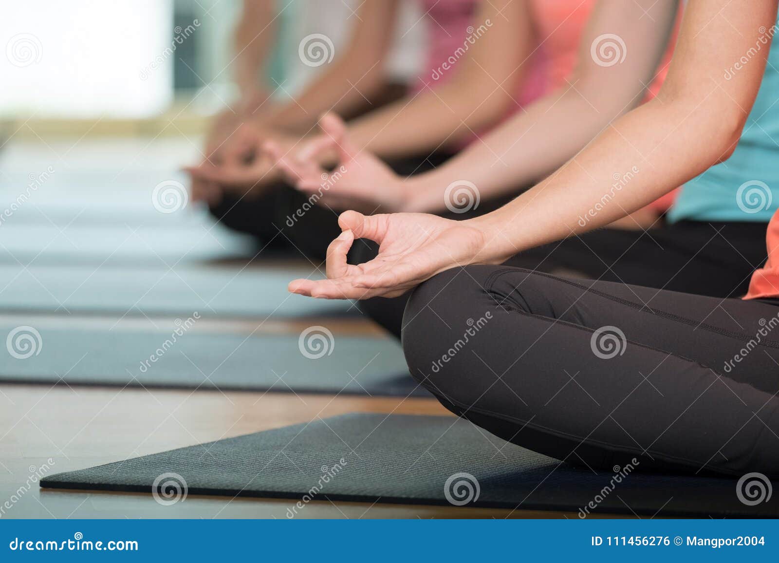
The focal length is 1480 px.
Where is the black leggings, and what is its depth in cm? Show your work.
Location: (636, 261)
Edge pixels: (361, 302), (763, 246)
Span in the image = sqrt((763 - 361)^2 + (302 - 246)^2) = 406 px
Real span: about 39.0 cm
Distance = focal length * real span / span in the image = 1480 * 39.0 / 406 = 142.2 cm
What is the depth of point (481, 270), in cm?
111.8
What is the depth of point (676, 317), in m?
1.142
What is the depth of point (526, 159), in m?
1.552
